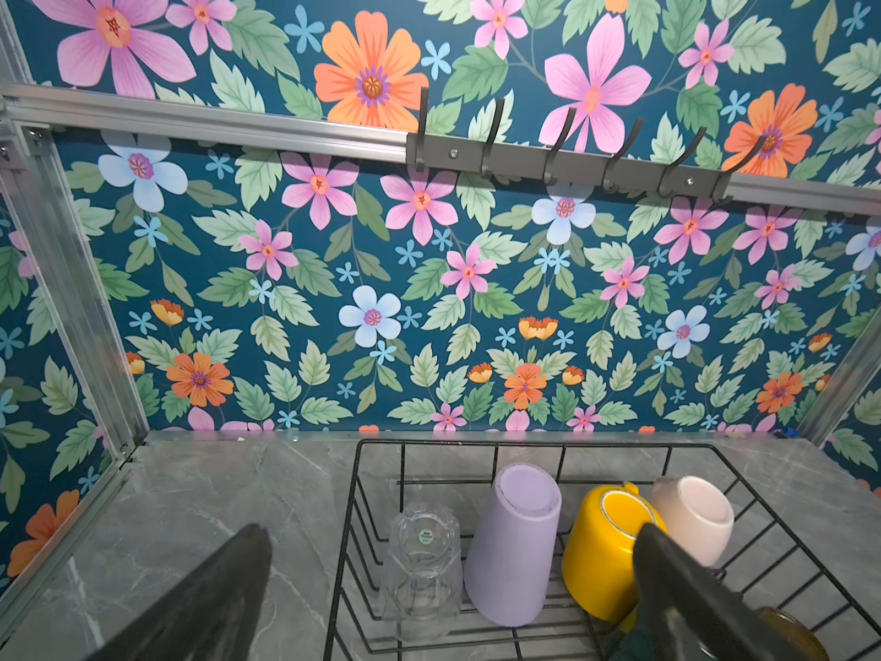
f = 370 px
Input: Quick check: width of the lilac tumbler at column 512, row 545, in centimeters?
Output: 7.4 centimeters.
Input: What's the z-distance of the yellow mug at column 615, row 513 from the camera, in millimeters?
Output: 356 millimeters.
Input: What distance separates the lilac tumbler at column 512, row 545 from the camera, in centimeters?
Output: 32.1 centimeters.
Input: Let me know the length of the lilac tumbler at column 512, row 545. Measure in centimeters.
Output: 14.8 centimeters.
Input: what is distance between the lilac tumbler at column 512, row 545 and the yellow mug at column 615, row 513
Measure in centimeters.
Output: 11.1 centimeters.
